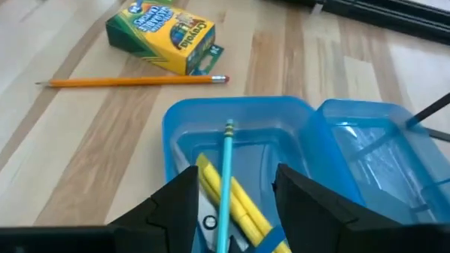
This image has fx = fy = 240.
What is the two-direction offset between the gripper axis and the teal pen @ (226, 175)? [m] 0.001 to the right; 0.044 down
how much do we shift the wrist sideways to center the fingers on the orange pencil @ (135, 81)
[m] 0.091 to the left
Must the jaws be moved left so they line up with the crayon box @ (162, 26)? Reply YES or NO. YES.
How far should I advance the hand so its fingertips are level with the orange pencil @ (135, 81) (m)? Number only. 0.161
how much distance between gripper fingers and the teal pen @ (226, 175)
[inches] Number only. 3.5
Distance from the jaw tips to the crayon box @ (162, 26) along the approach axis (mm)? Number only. 197
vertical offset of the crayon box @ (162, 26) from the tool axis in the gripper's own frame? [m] 0.073 up
